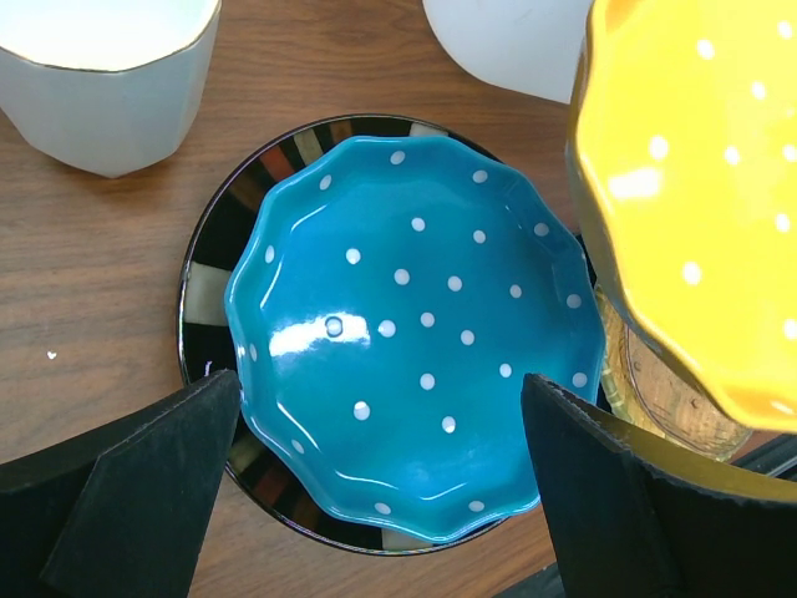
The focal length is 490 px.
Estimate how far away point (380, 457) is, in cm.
22.3
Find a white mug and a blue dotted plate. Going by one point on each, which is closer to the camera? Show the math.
White mug: at (103, 75), depth ≈ 13.9 cm
Blue dotted plate: at (407, 277), depth ≈ 24.8 cm
Depths: 13.9 < 24.8
Closer to the camera: white mug
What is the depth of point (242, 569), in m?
0.236
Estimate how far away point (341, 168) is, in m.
0.236
